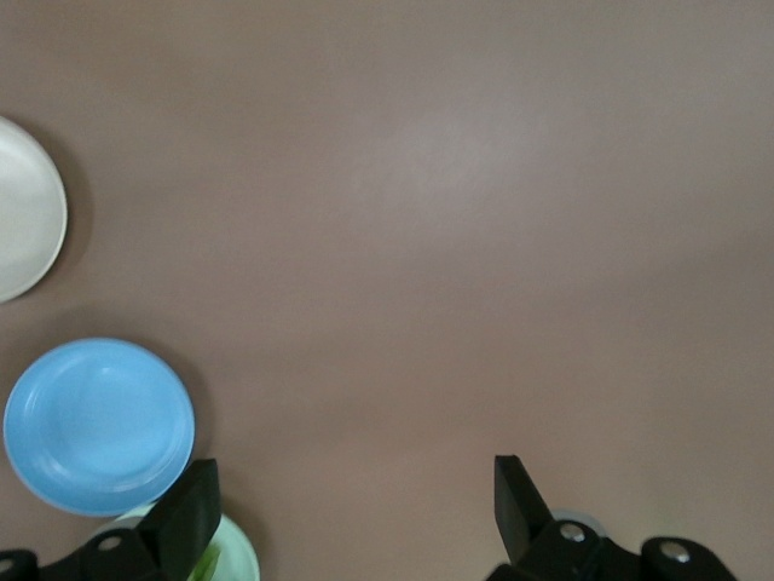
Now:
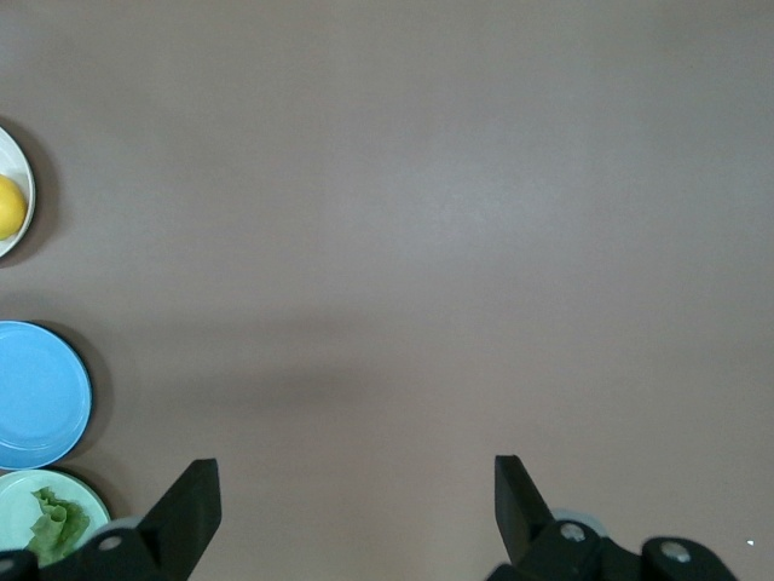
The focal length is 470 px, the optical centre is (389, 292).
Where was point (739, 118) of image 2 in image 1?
out of view
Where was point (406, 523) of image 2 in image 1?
[568, 438]
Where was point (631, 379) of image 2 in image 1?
[757, 222]
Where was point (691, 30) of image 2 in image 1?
out of view
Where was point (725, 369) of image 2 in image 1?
out of view
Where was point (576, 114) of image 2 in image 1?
out of view
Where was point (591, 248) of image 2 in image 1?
[690, 93]
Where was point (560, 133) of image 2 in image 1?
out of view
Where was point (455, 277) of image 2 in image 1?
[559, 158]
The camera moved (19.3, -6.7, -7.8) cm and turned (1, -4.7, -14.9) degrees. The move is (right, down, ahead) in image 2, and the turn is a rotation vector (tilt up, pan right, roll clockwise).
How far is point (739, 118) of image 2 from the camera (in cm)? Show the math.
Match in image 1: out of view, so can't triangulate
Estimated depth ≈ 59.1 cm
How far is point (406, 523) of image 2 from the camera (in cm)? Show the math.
Match in image 1: (568, 438)
Lens distortion: small
With the camera's turn undone = (568, 438) rotated by (-1, 4.7, 14.9) degrees = (567, 500)
Shift in x = 567 - 406 = 161 px
Pixels from centre = 567 - 389 = 178 px
Depth = (focal length × move right - pixels from centre × move ahead) / shift = (470 × 19.3 - 178 × (-7.8)) / 161 = (9071 - (-1388.4)) / 161 = 10459.4 / 161 = 65.0 cm
